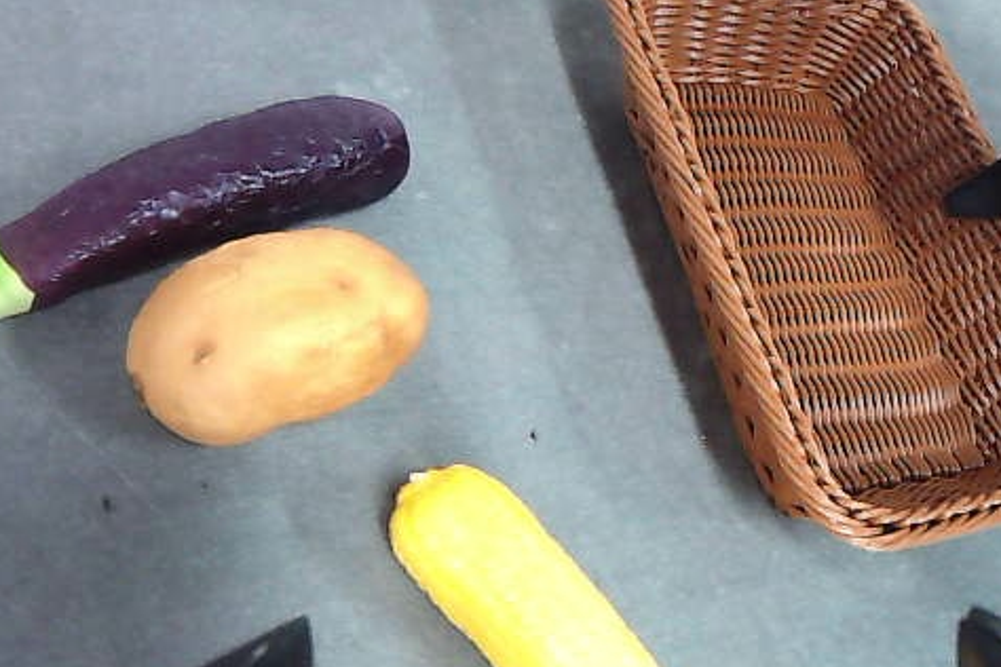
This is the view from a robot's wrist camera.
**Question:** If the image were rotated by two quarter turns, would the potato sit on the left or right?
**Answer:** Right

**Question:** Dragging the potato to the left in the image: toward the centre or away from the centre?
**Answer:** Away from the centre

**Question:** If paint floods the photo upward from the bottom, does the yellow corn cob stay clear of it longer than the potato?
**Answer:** No

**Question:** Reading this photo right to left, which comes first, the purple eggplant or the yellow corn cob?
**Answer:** The yellow corn cob

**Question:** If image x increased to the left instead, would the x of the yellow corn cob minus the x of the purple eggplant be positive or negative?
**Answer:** Negative

